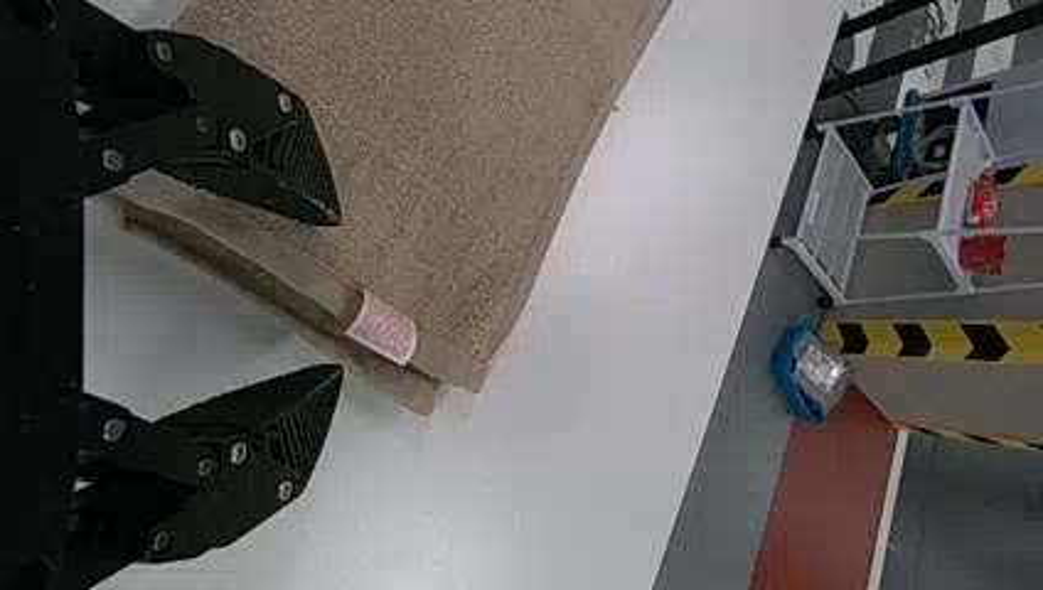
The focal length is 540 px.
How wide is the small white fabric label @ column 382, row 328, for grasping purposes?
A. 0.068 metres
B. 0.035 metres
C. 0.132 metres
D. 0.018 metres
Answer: D
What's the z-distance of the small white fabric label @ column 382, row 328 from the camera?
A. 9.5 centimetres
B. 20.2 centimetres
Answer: B
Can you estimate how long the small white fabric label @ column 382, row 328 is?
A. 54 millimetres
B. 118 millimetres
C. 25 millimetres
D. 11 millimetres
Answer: C
